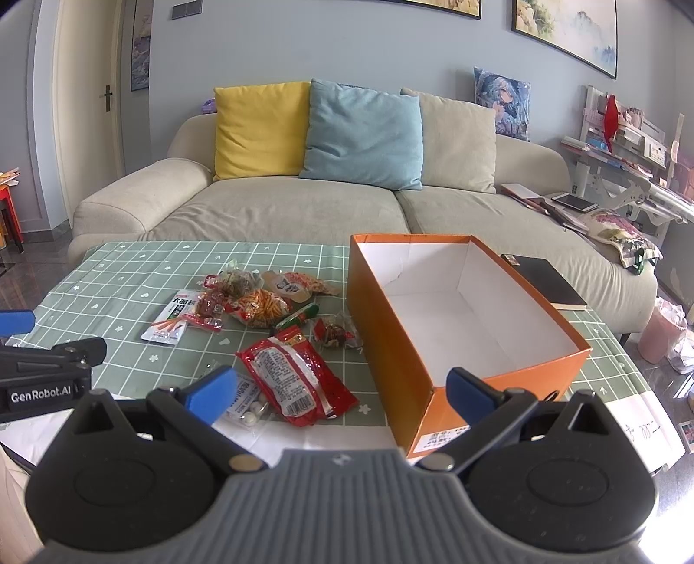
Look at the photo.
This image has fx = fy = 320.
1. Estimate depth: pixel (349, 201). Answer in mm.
Approximately 937 mm
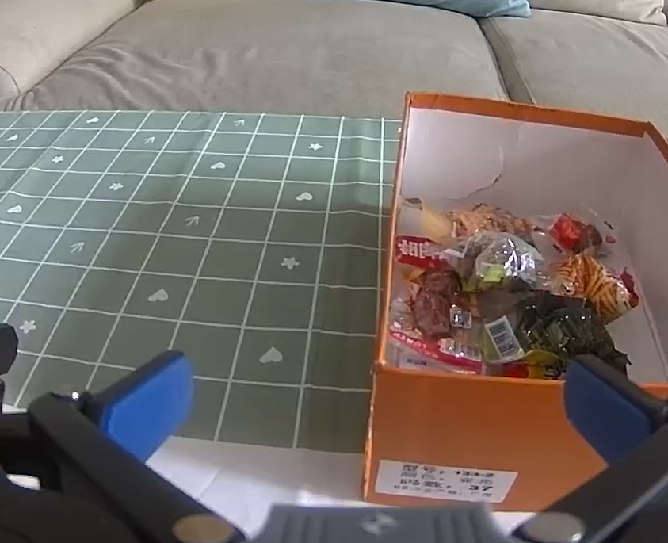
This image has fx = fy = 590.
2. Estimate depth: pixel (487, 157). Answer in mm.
Approximately 487 mm
